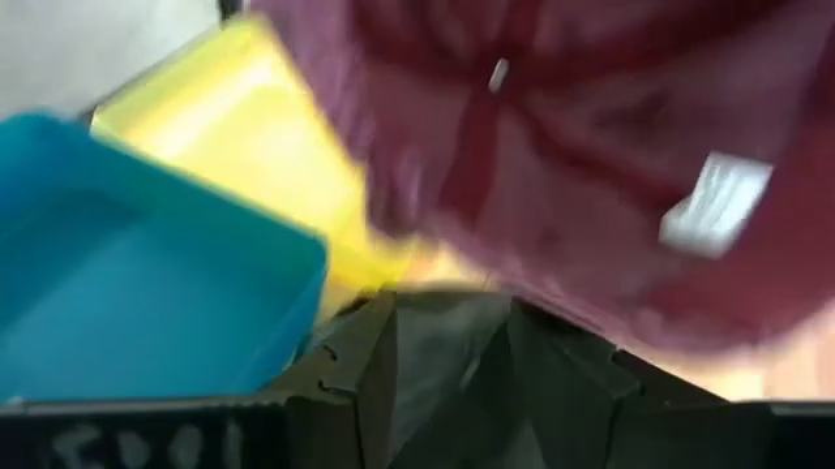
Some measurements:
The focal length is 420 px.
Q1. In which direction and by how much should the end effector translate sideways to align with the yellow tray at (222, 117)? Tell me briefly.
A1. Should be 0.200 meters left.

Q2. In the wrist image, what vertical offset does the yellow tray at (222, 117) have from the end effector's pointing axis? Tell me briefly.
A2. Around 0.027 meters up, I think.

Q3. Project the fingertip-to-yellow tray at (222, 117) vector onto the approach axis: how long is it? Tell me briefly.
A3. Close to 0.316 meters.

